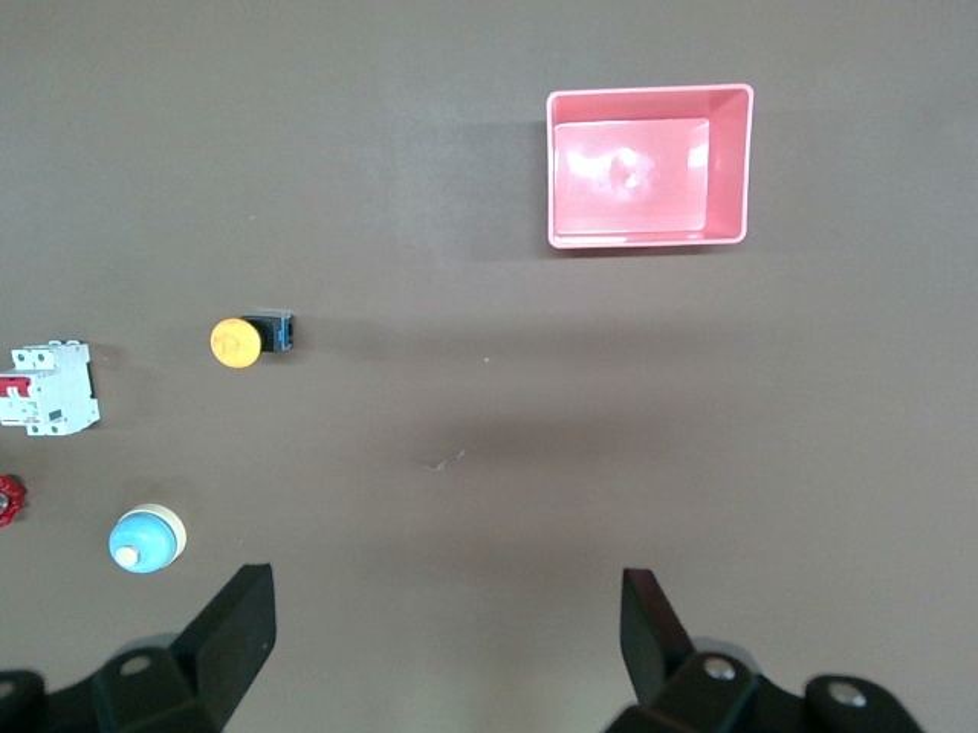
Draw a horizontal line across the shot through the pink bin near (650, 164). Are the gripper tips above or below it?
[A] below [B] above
A
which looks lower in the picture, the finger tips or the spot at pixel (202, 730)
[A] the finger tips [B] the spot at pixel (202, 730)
B
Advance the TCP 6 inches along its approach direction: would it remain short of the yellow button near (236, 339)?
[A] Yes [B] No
A
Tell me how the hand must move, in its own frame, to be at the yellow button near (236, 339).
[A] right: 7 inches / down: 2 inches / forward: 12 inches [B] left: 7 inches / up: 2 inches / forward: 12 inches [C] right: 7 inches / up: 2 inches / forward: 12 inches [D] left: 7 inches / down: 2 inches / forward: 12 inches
B
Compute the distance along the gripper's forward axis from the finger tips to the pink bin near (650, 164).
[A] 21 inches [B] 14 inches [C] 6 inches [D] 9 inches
B
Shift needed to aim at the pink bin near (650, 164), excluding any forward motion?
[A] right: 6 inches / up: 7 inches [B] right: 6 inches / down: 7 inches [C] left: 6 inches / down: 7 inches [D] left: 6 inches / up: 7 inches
A
